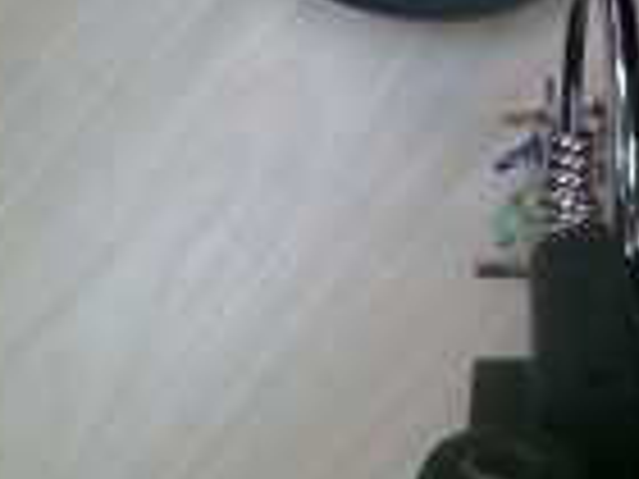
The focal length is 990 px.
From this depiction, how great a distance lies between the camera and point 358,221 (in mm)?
324

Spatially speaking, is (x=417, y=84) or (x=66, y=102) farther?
(x=66, y=102)

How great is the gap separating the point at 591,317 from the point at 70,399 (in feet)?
0.941

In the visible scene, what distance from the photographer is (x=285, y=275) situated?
33.1 cm

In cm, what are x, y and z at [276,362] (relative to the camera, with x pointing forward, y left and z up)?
(33.6, 1.3, -4.1)

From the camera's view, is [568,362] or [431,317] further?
[431,317]

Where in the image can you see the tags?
(536, 161)

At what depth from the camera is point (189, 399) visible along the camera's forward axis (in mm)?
344

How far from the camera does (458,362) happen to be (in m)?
0.322

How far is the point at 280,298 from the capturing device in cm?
33.3

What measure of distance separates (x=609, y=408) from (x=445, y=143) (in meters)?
0.242

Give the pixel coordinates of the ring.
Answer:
[623,84]

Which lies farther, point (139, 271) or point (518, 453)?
point (139, 271)

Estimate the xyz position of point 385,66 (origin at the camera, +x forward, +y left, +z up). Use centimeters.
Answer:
(31.5, -2.2, 5.4)

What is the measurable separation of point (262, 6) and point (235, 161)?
0.162 feet

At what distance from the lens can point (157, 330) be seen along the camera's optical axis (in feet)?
1.124

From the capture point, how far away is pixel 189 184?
0.333 meters

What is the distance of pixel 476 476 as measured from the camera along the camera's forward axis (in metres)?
0.070
